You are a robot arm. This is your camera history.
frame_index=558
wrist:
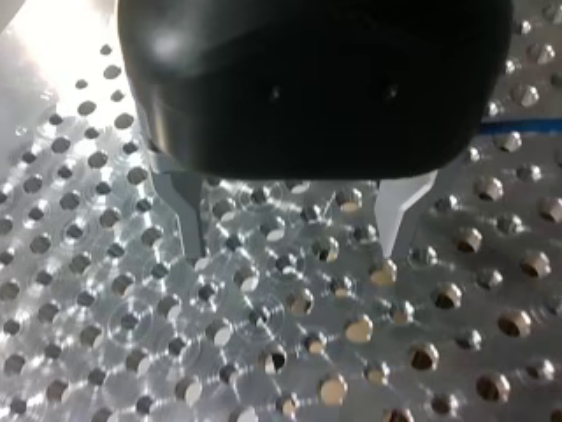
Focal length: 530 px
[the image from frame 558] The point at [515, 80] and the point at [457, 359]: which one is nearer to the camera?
The point at [457, 359]
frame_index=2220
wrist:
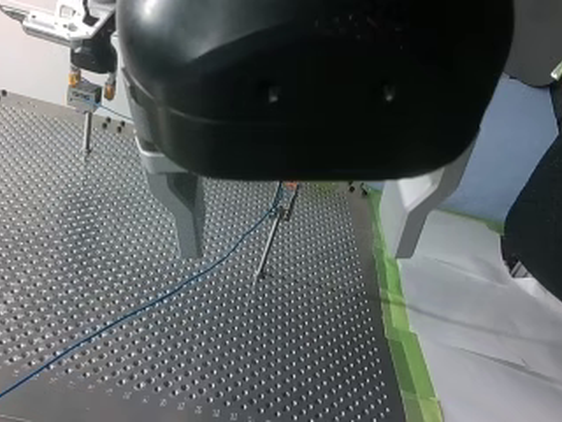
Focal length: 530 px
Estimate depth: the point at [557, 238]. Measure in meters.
1.028 m
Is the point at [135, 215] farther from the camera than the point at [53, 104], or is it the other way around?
The point at [53, 104]
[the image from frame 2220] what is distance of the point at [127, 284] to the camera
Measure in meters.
0.714 m
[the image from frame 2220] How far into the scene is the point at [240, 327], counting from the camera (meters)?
0.705 m
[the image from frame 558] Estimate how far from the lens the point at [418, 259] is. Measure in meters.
0.175 m
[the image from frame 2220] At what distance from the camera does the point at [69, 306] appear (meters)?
0.650 m
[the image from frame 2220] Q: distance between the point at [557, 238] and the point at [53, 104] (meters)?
1.018 m
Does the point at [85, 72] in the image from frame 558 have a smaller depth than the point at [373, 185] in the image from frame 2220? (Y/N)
Y
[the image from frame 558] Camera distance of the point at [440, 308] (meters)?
0.166 m
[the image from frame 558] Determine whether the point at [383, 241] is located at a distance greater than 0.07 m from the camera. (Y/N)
Y
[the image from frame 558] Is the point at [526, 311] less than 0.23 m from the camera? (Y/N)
Y
